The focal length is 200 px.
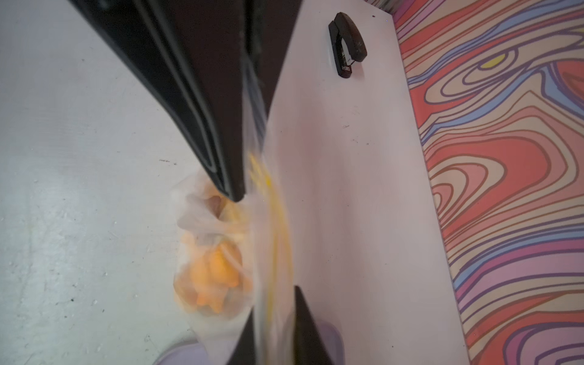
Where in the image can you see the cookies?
(217, 271)

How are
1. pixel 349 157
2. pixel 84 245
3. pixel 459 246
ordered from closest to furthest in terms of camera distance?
pixel 84 245 < pixel 349 157 < pixel 459 246

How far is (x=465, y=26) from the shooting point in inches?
16.13

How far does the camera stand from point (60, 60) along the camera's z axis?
8.07 inches

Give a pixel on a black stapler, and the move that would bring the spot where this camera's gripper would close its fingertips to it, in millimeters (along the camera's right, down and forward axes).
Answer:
(347, 44), offset (113, -277, 264)

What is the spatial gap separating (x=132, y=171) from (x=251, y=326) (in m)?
0.216

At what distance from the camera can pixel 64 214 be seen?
0.184 m

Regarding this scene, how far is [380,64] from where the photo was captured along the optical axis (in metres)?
0.445

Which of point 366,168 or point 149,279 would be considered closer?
point 149,279

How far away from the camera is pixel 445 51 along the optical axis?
1.439ft

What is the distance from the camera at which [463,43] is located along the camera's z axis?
413 mm

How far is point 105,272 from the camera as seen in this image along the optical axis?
187 millimetres

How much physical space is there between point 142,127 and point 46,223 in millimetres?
114

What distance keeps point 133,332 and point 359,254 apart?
0.285 meters

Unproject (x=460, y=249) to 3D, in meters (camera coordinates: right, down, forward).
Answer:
(0.364, 0.129, 0.418)

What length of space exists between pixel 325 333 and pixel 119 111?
1.131ft

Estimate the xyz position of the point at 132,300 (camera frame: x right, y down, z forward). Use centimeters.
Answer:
(-14.1, 10.3, 19.1)

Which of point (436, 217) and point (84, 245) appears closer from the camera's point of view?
point (84, 245)

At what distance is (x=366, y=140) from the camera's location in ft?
1.225
